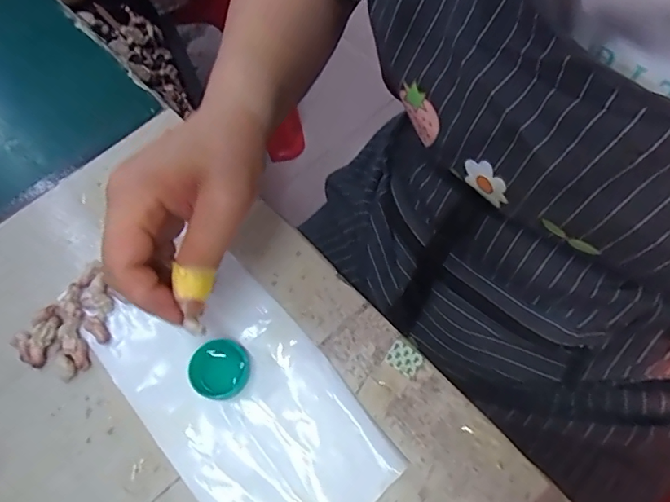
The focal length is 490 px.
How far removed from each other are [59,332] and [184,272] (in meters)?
0.107

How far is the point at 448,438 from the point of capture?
0.859ft

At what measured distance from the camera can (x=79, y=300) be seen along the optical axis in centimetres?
30.1

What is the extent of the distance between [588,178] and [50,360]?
1.007ft

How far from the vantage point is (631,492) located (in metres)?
0.381

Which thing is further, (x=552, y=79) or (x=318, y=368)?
(x=318, y=368)

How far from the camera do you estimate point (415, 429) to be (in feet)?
0.870

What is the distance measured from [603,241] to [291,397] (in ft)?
0.610

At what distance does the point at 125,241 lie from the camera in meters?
0.225

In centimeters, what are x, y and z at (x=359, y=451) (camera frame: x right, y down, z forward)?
(1.3, 10.5, 25.5)

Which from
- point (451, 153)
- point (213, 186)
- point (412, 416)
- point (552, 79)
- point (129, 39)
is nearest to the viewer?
point (552, 79)

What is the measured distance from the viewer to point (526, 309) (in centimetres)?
37.1

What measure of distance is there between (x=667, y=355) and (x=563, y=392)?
8.4 cm

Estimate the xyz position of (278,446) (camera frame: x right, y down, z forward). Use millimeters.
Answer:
(-31, 106, 263)

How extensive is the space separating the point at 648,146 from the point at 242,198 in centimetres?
18.1

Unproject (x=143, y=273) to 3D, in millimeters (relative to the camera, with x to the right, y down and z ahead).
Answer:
(-91, 11, 231)

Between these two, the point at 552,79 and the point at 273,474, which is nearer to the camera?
the point at 552,79

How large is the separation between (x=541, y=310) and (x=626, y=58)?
0.197 meters

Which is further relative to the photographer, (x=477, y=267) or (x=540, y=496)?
(x=477, y=267)

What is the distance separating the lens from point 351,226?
482 millimetres

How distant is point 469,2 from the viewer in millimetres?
238

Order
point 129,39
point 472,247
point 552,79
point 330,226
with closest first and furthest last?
point 552,79, point 472,247, point 330,226, point 129,39

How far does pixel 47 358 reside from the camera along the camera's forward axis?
0.288 m
